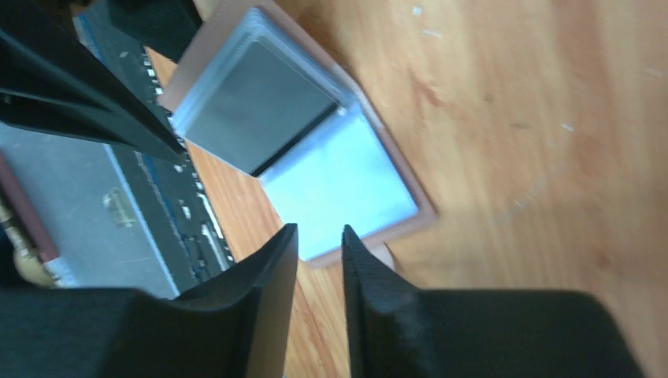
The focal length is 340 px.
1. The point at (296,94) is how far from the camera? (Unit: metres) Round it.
About 0.18 m.
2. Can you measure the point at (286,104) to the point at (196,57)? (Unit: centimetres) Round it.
About 5 cm.
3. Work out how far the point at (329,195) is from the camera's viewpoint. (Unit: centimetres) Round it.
About 22 cm.
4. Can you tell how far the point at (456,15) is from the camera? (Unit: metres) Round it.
About 0.15 m.
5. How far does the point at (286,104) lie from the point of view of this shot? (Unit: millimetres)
About 182 mm.
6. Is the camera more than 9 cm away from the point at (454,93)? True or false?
True.
